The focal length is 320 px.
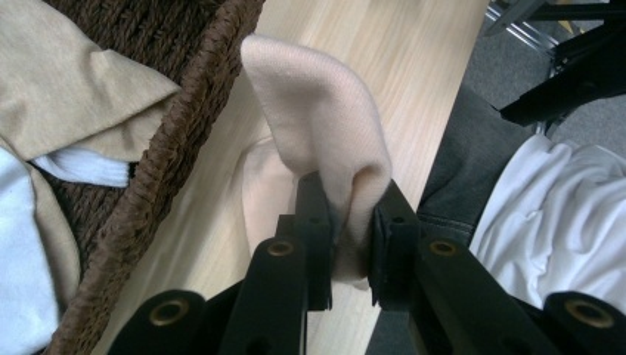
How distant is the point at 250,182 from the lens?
0.726 feet

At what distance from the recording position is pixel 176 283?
0.680 ft

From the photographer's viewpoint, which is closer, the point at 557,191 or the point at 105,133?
the point at 105,133

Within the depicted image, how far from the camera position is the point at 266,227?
0.21 meters

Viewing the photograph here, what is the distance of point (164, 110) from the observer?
19.3cm

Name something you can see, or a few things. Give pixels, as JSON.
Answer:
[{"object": "sock", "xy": [325, 139]}]

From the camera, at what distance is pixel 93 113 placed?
173 millimetres

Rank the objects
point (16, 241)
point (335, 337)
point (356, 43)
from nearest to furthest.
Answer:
1. point (16, 241)
2. point (335, 337)
3. point (356, 43)

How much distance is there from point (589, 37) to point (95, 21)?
1458mm

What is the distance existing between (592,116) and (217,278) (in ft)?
5.08

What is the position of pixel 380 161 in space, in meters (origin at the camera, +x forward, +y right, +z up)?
(0.086, 0.018, 0.004)

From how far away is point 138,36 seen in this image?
20.6 centimetres

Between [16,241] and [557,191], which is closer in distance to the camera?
[16,241]

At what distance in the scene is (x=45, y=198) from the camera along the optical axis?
0.18 meters

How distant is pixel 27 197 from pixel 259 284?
18.5cm

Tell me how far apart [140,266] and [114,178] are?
58 mm

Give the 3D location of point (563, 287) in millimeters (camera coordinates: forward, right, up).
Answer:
(274, 216, -95)

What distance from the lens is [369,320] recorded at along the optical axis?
0.810 ft
